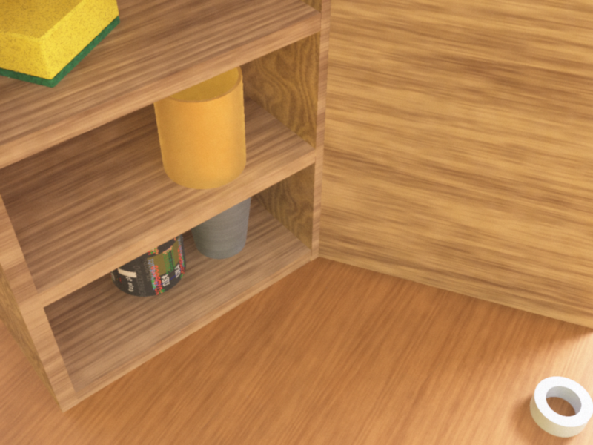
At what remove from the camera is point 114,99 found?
1.657 ft

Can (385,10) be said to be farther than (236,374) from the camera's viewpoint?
No

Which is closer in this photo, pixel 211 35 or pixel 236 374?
pixel 211 35

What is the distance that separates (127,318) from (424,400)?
0.30 meters

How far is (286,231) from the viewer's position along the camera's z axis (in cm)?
81.1

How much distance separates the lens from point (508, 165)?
637 mm

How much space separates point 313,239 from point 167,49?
296mm

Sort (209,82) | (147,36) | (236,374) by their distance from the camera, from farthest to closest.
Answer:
(236,374) > (209,82) > (147,36)

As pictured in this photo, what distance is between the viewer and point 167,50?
1.797 ft

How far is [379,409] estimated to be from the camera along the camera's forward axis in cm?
67.6

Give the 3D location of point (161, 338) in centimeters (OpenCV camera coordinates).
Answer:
(-13.0, 11.2, 70.8)

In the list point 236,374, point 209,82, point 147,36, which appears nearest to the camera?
point 147,36

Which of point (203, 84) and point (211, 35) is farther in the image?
point (203, 84)

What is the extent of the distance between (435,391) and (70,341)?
1.150 ft

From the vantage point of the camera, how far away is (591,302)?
0.72 meters

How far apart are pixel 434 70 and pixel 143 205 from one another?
0.887 ft

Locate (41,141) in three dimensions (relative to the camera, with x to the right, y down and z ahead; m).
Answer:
(-0.169, -0.054, 0.486)

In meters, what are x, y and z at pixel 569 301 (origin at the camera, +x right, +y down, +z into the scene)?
(0.270, 0.078, 0.725)

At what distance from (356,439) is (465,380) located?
0.403 ft

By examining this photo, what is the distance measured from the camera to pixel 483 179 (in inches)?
25.88

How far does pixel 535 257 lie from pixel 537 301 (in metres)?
0.06

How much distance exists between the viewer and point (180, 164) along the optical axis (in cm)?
63.3

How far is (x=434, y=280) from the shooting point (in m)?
0.77
